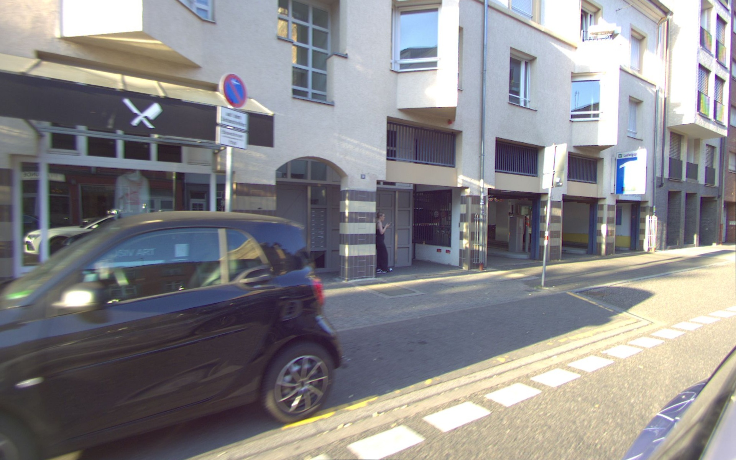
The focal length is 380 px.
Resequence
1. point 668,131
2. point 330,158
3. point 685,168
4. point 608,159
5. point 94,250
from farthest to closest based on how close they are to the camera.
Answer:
point 685,168, point 668,131, point 608,159, point 330,158, point 94,250

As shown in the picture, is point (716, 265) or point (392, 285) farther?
point (716, 265)

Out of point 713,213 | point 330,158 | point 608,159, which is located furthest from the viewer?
point 713,213

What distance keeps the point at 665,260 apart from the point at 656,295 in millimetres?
7687

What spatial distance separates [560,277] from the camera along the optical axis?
33.1 ft

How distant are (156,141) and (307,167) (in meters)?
5.26

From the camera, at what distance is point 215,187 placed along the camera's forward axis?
7293 millimetres

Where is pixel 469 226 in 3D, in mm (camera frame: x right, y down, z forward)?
(3021, 28, 10767)

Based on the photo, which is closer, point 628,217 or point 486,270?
point 486,270

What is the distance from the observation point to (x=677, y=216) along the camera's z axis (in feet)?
64.4

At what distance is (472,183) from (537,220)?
5.87 m

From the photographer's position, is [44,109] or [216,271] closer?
[216,271]

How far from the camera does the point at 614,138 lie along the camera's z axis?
1517cm

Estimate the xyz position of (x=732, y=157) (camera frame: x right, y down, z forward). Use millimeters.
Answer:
(22610, -4004, 23269)

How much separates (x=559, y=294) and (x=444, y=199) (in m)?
5.09

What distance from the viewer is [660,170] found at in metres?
17.7

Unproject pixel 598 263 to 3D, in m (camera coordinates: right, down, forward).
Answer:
(7.74, 1.18, 12.49)

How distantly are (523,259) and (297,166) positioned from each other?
814 cm

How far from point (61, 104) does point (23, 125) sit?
0.63 m

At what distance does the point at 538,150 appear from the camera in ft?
42.4

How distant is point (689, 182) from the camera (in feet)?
64.3

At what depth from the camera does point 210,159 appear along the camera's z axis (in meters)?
7.29

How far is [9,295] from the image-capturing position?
2495 mm
